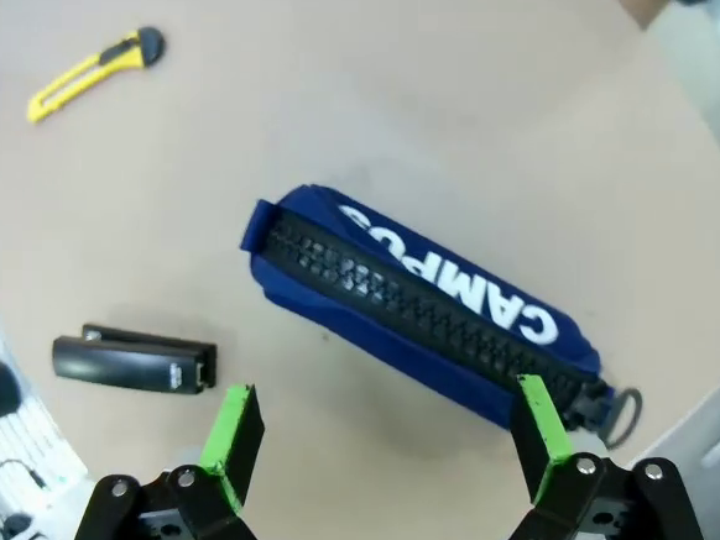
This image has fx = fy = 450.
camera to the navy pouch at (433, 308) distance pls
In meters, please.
Depth: 0.208 m.
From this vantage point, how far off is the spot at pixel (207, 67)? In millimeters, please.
About 300 mm from the camera.
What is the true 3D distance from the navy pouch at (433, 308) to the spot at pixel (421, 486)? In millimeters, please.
Roughly 168 mm in a straight line.
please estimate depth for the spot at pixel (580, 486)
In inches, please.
The camera is 3.2 in from the spot at pixel (580, 486).
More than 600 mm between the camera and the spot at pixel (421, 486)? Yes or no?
No.
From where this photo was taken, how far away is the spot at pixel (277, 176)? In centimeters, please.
Close to 29.9 cm.
